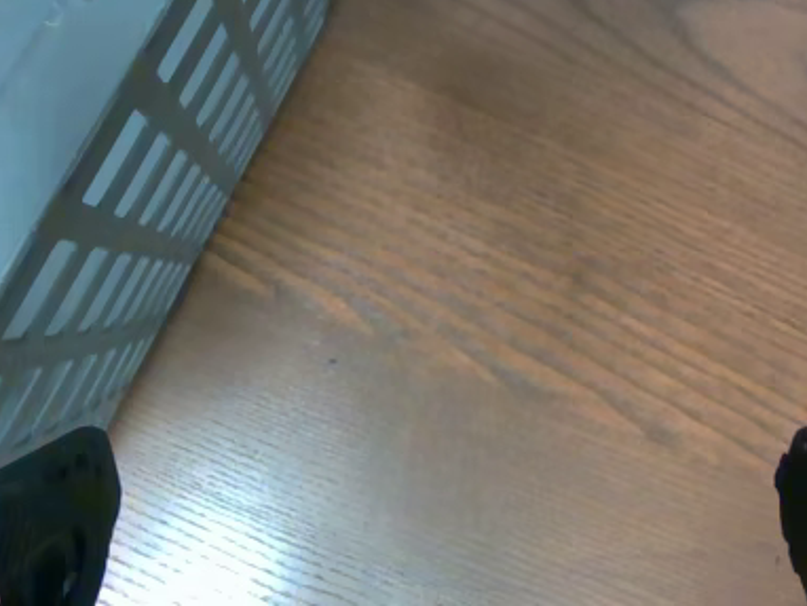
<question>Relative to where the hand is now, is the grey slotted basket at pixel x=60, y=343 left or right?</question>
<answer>Left.</answer>
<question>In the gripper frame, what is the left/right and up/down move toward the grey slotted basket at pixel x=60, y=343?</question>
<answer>Left 0.110 m, down 0.044 m.</answer>
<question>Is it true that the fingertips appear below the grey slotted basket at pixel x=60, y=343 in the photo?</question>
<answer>Yes.</answer>
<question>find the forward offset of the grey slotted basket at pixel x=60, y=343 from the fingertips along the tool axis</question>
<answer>0.091 m.</answer>
